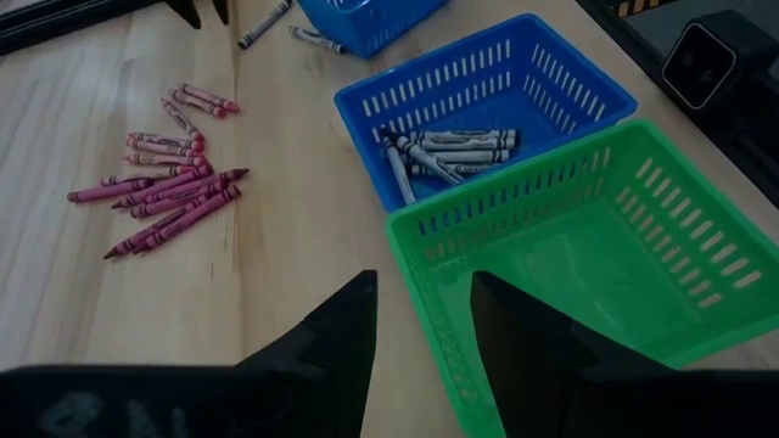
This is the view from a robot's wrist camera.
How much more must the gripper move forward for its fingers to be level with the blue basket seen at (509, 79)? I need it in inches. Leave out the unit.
8.9

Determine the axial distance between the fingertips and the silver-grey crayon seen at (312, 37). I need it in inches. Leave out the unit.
13.5

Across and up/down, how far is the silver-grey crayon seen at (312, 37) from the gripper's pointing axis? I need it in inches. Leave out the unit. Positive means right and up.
[-3.6, +3.8]

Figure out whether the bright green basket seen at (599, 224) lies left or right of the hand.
right

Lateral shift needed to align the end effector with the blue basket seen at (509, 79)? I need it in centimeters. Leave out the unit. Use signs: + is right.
+8.0

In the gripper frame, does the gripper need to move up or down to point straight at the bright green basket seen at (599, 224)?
down

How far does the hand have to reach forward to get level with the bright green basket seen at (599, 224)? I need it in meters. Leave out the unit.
0.131

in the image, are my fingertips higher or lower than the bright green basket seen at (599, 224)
lower

